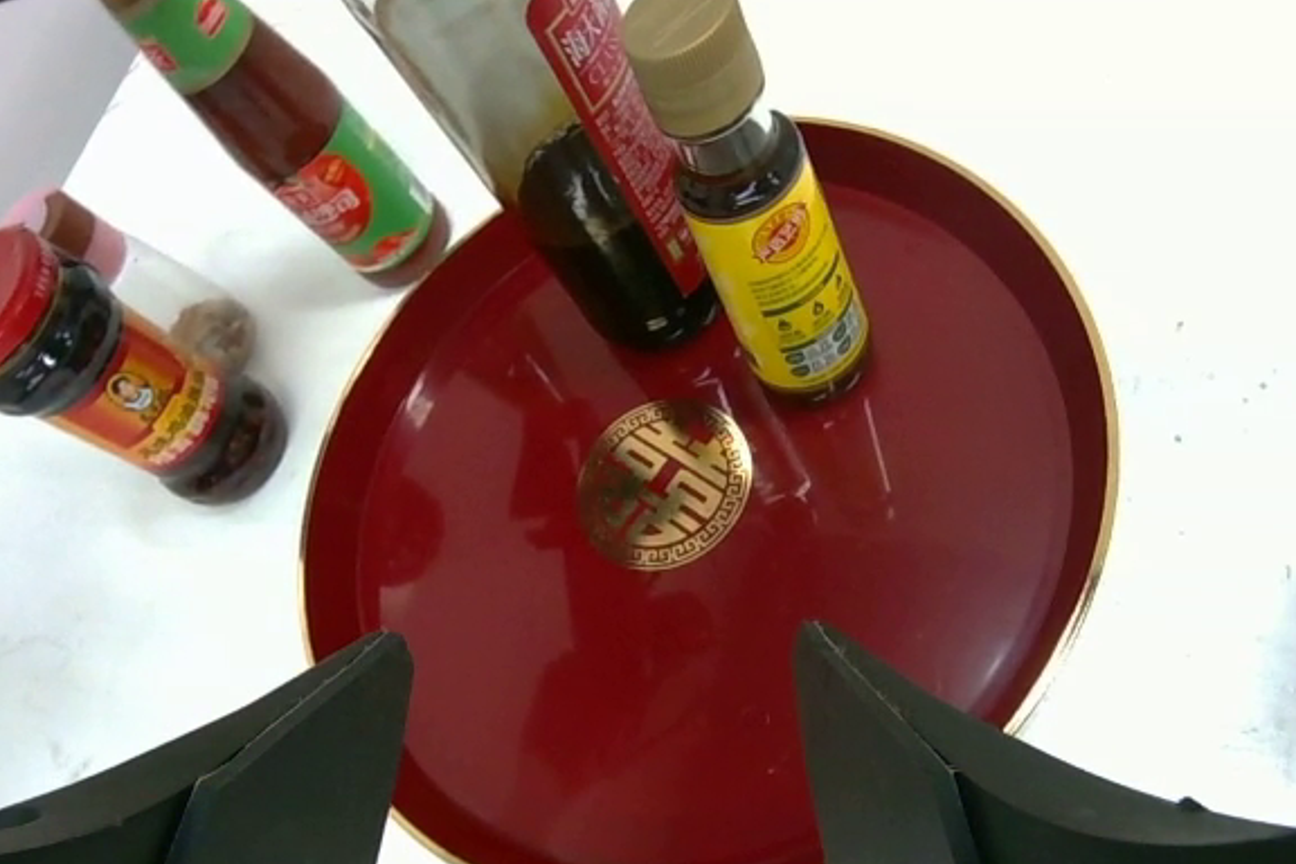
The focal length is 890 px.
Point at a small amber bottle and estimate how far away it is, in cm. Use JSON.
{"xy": [748, 185], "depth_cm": 22.9}
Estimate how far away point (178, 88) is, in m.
0.331
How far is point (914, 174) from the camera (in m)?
0.321
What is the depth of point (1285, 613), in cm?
24.4
